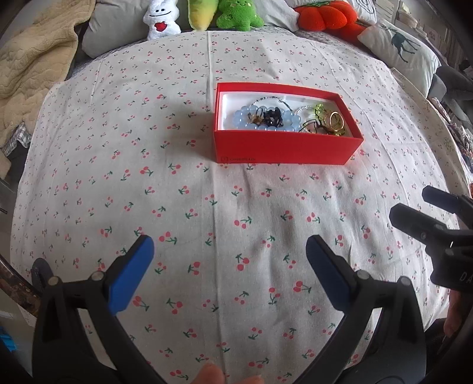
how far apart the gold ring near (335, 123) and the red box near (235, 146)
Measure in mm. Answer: 134 millimetres
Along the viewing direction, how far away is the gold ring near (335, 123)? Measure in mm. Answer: 192 millimetres
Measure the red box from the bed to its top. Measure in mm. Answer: 44 millimetres
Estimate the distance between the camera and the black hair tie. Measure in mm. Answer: 195 millimetres
